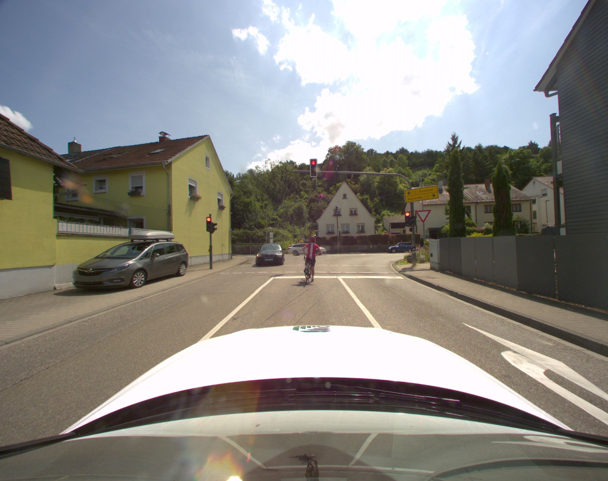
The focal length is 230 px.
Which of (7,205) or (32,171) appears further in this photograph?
(32,171)

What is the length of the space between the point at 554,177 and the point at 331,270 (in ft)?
32.5

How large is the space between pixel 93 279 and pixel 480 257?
40.8 feet

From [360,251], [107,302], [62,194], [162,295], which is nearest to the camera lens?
[107,302]

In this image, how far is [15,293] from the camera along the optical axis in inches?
257

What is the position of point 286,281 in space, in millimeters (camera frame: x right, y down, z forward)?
(-855, 1589, 8740)

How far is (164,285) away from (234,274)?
3401mm

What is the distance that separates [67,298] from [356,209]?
36.3 meters

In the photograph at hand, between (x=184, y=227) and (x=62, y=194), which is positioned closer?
(x=62, y=194)

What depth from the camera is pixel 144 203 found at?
13.7 metres

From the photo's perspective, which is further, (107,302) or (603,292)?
(107,302)

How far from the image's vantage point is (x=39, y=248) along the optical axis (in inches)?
279

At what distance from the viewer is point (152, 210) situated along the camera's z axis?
1356 centimetres

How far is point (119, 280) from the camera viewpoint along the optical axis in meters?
7.49

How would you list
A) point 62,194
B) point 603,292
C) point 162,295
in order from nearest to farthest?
point 603,292, point 162,295, point 62,194

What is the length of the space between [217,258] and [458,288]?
1686cm

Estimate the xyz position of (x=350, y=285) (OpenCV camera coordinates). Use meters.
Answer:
(1.41, 1.55, 7.66)

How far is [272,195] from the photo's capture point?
6975 centimetres

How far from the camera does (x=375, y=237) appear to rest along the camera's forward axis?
32.8m

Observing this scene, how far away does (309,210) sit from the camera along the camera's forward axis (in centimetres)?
6904

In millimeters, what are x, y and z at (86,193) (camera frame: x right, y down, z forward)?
(-14236, -2855, 14583)

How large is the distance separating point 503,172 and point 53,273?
18.8 m

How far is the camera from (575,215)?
293 inches
